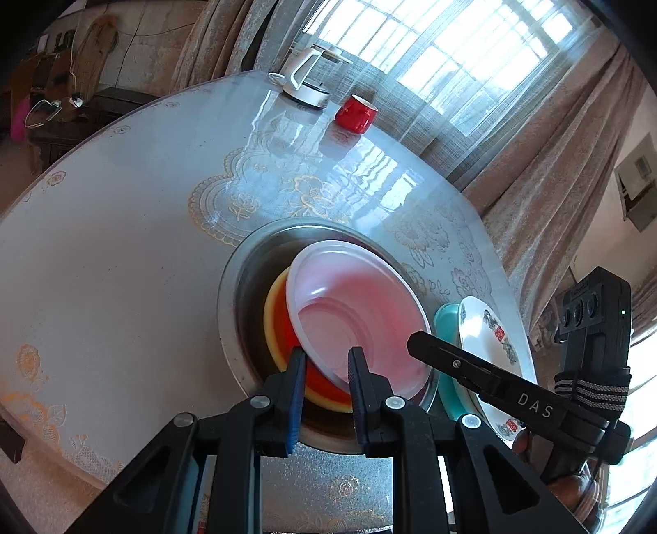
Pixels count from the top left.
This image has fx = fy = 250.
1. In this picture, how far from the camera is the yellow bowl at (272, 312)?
138 mm.
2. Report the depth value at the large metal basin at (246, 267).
148 mm.
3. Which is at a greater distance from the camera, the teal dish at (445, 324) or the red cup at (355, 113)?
The red cup.
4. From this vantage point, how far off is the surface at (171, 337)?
148 mm.
